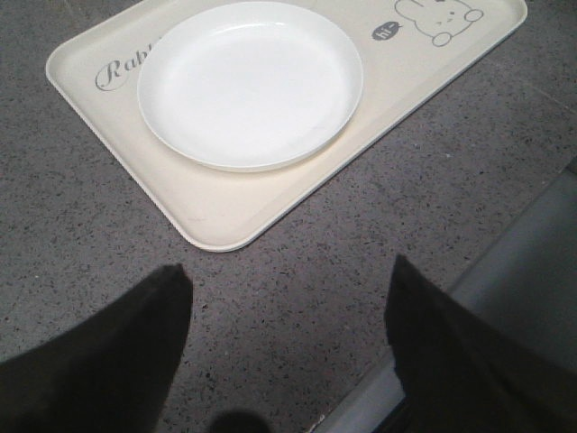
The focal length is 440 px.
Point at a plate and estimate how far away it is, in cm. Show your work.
Pixel: (251, 85)
Opposite edges: (138, 86), (361, 86)
Span in pixels = 361 - 138 = 223 px
Real span ≈ 18.2 cm
Distance = focal length * real span / span in pixels = 440 * 18.2 / 223 = 35.9 cm
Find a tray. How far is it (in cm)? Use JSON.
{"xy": [413, 54], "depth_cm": 39.5}
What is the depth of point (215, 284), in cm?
29.7
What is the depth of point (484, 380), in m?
0.073
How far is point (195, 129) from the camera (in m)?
0.359
